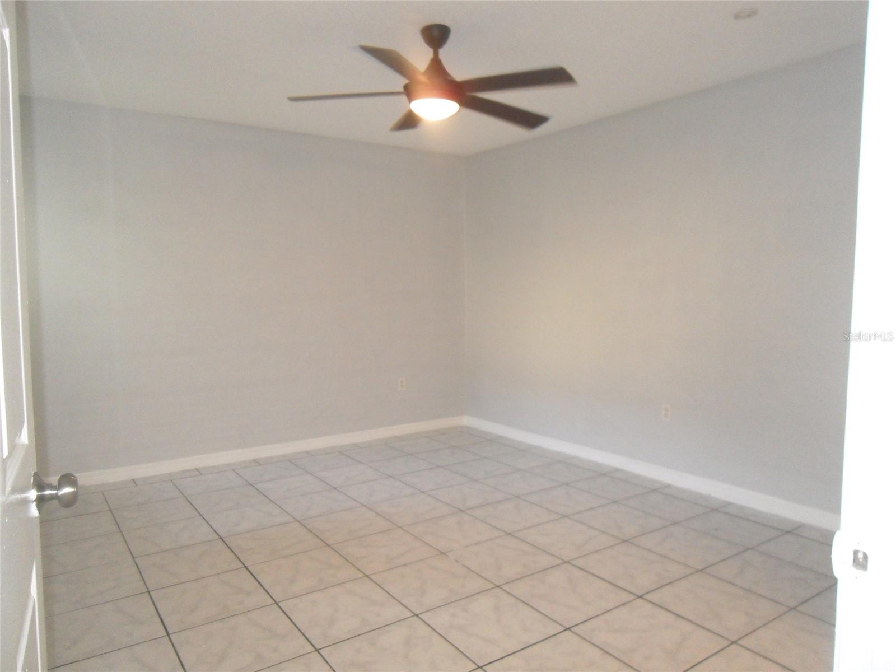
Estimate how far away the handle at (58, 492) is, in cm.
98.4
